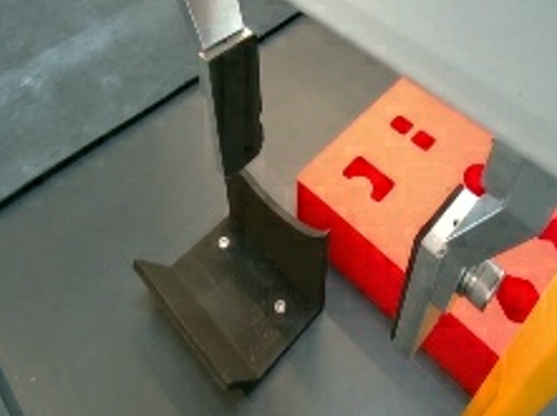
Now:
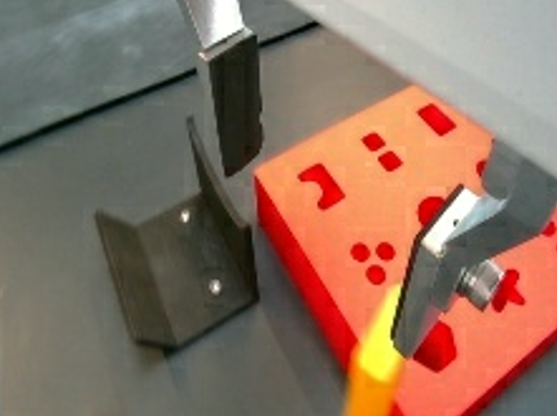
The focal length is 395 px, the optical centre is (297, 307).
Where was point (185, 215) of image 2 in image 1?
[223, 242]
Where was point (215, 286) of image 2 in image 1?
[280, 305]
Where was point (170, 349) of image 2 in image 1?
[250, 385]
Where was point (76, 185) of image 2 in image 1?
[84, 239]
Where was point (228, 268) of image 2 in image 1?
[284, 284]
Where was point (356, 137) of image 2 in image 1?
[384, 124]
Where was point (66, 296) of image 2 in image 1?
[113, 362]
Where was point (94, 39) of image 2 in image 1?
[68, 74]
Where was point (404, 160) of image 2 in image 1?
[435, 136]
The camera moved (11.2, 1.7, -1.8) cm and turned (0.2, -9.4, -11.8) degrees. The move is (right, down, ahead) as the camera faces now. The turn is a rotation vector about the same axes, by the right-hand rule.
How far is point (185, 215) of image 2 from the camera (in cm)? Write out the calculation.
In image 1: (223, 242)
Lens distortion: small, but non-square pixels can throw off triangulation
Depth by eye ≈ 38.5 cm
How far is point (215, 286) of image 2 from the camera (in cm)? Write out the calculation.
In image 1: (280, 305)
Lens distortion: small
Corrected for the turn = (280, 305) rotated by (-0.2, 9.4, 11.8) degrees = (345, 310)
Disparity in x = 345 − 215 = 130 px
Pixels from centre = 345 − 297 = 48 px
Depth = (focal length × move right − pixels from centre × move ahead) ÷ disparity = (395 × 11.2 − 48 × (-1.8)) ÷ 130 = (4424 − (-86.4)) ÷ 130 = 4510.4 ÷ 130 = 34.7 cm
